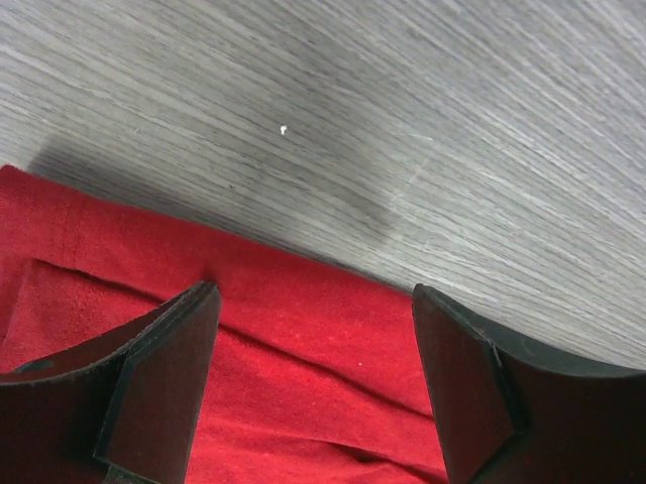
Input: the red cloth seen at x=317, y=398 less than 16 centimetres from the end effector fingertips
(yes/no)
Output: Yes.
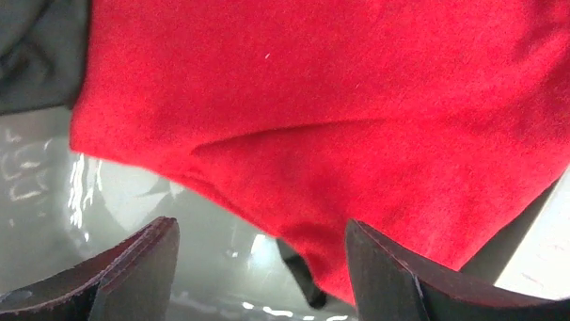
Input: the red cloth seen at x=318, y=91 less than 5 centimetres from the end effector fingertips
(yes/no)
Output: No.
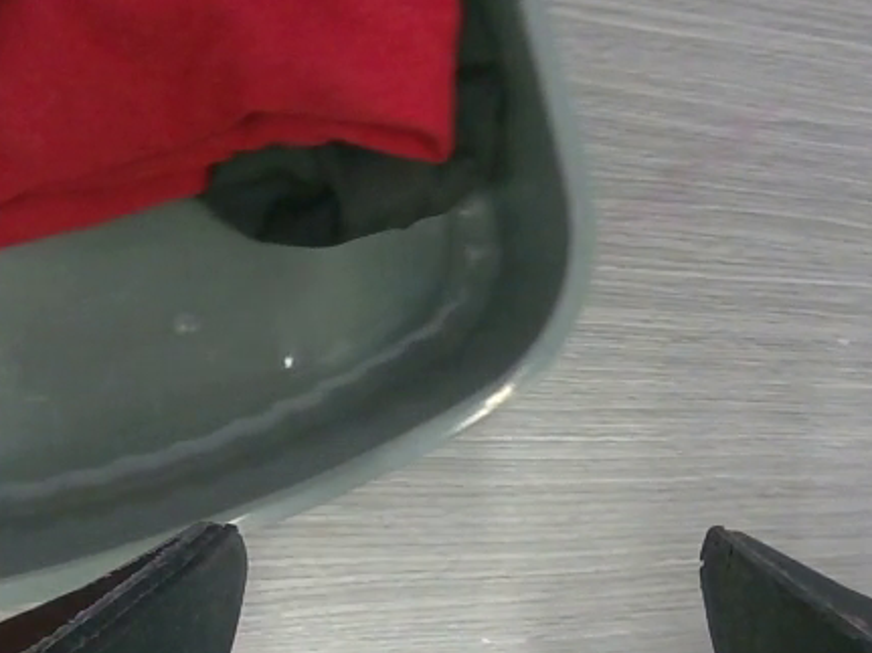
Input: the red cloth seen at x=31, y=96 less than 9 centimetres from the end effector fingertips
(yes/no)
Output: No.
